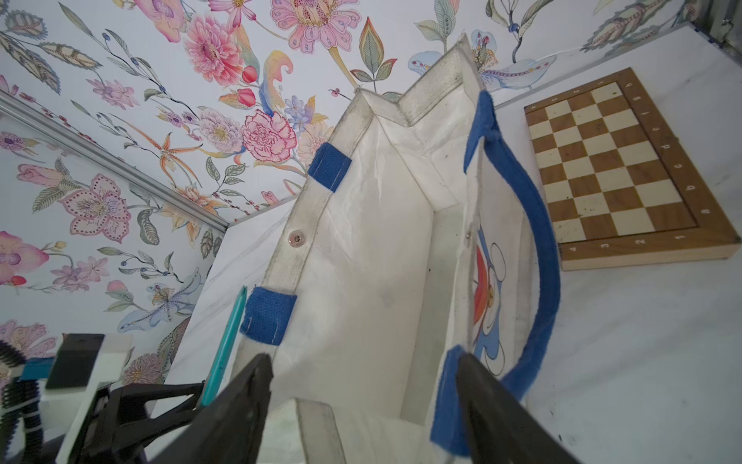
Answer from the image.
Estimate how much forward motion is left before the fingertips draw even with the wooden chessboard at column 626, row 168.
roughly 8.5 in
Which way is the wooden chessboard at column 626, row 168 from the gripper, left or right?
right
